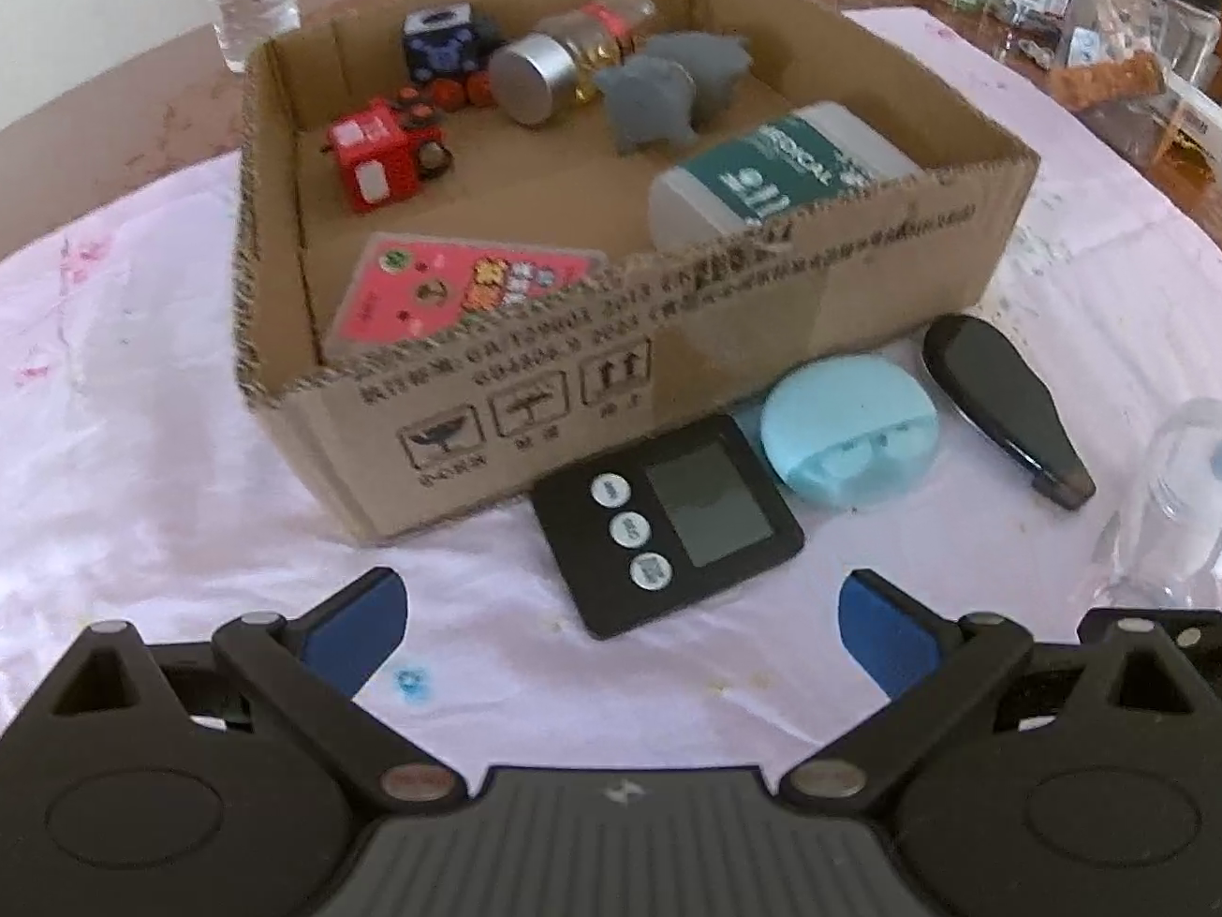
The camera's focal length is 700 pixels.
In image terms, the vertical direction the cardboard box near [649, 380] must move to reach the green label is up.
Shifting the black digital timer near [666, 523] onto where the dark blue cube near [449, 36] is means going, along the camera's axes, 3.7 inches left, 8.2 inches up and 3.5 inches forward.
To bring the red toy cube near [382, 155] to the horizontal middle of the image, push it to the right.
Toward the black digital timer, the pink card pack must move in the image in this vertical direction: down.
